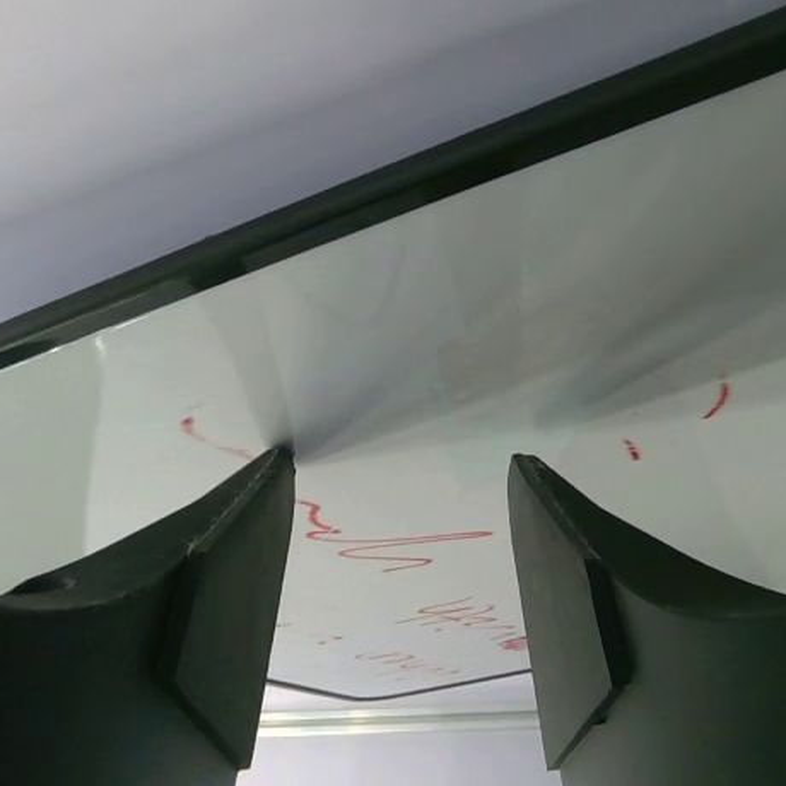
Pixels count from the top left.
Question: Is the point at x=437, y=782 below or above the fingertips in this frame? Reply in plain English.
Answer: In the frame, the point at x=437, y=782 is below the fingertips.

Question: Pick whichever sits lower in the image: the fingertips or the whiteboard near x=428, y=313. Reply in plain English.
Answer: The fingertips are lower in the image.

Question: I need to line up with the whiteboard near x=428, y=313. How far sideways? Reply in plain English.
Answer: The side offset from the fingertips to the whiteboard near x=428, y=313 works out to 5 millimeters to the right.

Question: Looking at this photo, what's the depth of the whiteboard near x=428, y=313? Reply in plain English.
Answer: The whiteboard near x=428, y=313 has a depth from the camera of 118 millimeters.

